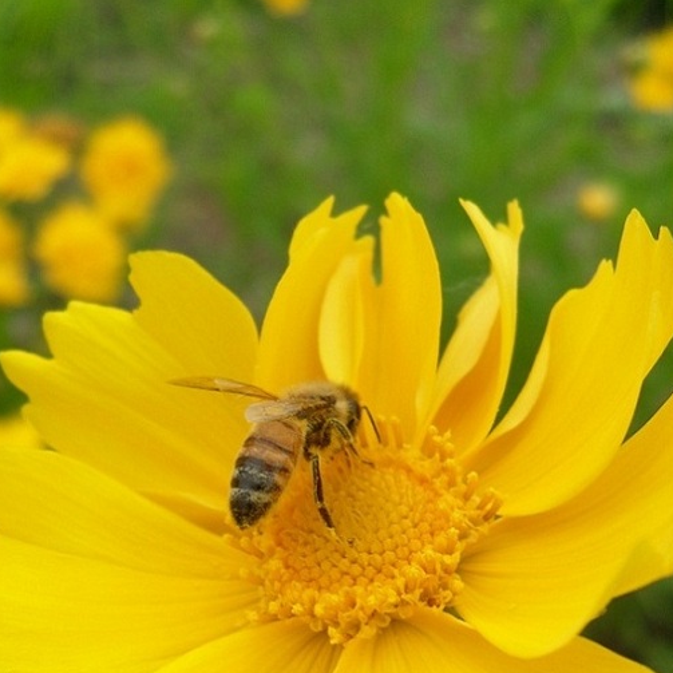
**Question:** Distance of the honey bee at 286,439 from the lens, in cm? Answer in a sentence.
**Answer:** That's 13.8 centimeters.

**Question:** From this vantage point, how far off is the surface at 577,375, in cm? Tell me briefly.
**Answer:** Looks like 12.8 centimeters.

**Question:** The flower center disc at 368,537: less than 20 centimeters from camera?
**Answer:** Yes

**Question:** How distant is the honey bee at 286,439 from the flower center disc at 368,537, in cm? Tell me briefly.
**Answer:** approx 0.9 centimeters

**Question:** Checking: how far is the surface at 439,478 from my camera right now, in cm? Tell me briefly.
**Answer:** Somewhere near 13.6 centimeters.

